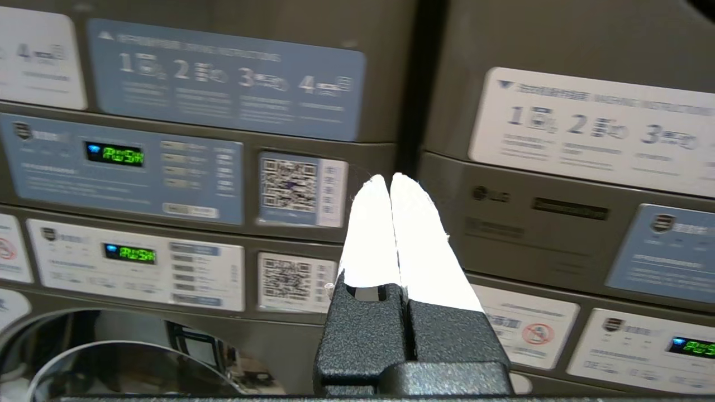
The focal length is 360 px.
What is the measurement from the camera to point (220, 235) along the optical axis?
18.00 inches

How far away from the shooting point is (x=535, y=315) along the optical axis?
1.440ft

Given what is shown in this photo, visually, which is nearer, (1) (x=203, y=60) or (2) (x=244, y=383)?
(1) (x=203, y=60)

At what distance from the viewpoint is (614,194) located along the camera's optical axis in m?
0.371

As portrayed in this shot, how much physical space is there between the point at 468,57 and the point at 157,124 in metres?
0.339

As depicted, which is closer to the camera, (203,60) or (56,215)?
(203,60)

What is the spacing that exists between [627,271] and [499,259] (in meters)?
0.137

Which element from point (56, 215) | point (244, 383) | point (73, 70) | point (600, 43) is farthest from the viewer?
point (244, 383)

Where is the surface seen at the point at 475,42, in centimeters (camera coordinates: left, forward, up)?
(-11.2, 35.1, 15.3)

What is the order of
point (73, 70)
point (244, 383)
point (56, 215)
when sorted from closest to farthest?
1. point (73, 70)
2. point (56, 215)
3. point (244, 383)

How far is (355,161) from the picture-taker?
0.420 meters

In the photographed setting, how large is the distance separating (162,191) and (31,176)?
0.531 feet

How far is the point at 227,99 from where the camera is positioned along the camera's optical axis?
0.391 m

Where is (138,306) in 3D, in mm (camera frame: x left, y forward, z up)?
(307, 504, -147)

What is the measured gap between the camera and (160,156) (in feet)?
1.368

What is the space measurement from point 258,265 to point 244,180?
11.9 cm

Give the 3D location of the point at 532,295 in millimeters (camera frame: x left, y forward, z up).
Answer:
(-205, 430, -111)

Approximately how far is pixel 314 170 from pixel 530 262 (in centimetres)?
26.9

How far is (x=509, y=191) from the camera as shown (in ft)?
1.279

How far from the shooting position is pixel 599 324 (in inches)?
16.91

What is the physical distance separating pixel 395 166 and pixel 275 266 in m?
0.202

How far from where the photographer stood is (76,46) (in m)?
0.376
